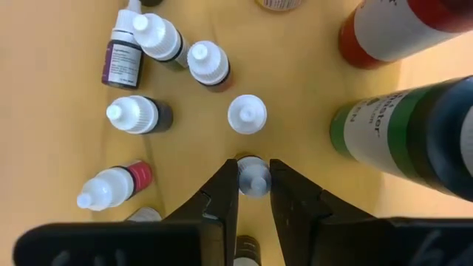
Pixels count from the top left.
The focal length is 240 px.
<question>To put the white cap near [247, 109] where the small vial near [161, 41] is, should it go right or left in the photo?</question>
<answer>Left.</answer>
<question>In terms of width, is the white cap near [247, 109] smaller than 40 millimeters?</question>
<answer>Yes.</answer>
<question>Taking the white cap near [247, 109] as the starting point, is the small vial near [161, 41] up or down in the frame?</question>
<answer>Up.</answer>
